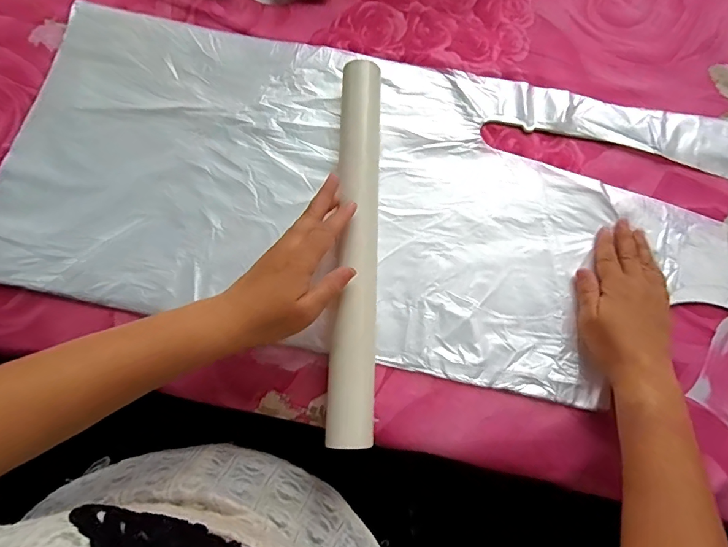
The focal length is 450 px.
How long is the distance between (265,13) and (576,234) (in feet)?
1.38

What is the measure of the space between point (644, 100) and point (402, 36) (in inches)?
10.81

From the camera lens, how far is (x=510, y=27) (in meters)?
0.48

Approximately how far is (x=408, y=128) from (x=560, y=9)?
239mm

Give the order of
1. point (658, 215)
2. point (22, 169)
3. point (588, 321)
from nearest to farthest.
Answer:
point (588, 321)
point (658, 215)
point (22, 169)

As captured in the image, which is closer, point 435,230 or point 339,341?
point 339,341

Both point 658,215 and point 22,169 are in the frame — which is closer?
point 658,215

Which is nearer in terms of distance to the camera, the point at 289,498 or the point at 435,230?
the point at 289,498

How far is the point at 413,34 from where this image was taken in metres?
0.48

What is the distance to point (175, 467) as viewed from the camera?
40.7 centimetres

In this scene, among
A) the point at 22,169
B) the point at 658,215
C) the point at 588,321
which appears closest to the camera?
the point at 588,321

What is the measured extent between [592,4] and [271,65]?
37.4cm

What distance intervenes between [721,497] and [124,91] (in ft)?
2.26

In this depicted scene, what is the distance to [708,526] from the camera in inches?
10.64

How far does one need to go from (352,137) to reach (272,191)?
0.325 ft

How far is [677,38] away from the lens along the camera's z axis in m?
0.47

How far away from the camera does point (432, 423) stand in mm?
398

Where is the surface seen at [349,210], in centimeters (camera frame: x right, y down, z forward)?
(-1.0, -5.5, 38.4)

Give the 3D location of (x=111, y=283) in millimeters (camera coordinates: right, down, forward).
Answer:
(-232, 8, 439)

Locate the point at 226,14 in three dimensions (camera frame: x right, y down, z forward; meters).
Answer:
(-0.153, -0.293, 0.510)

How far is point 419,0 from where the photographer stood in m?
0.50

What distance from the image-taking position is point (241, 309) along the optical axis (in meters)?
0.35

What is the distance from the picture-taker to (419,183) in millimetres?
447
